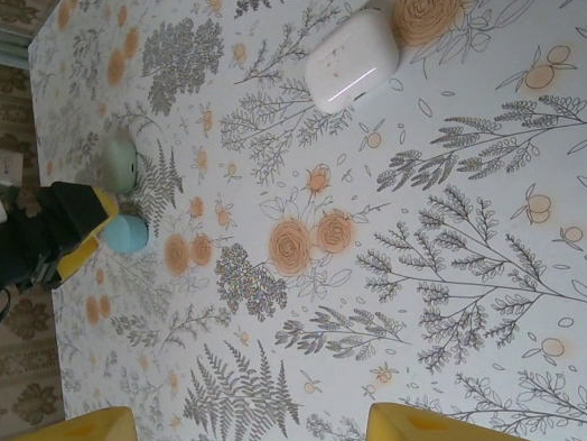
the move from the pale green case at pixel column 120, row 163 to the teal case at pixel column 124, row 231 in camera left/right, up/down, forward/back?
0.6 centimetres right, 7.2 centimetres down and 0.3 centimetres back

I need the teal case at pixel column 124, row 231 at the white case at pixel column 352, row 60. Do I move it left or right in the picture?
Right

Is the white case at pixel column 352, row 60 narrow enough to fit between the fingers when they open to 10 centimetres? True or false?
True

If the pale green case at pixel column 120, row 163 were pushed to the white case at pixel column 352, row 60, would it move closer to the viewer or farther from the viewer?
Closer

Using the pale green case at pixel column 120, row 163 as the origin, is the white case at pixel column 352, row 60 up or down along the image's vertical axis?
Up

